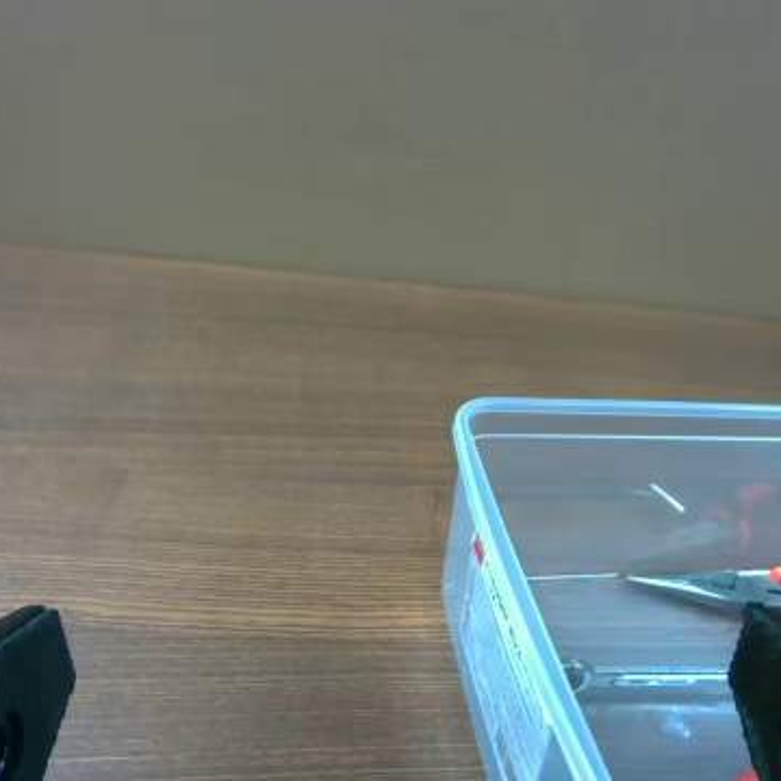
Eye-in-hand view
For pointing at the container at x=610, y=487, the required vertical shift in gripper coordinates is down.
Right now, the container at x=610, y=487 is 251 millimeters from the gripper tips.
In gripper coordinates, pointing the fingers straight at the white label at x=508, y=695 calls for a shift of 34 millimeters to the right and 114 millimeters down.
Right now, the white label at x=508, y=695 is 149 millimeters from the gripper tips.
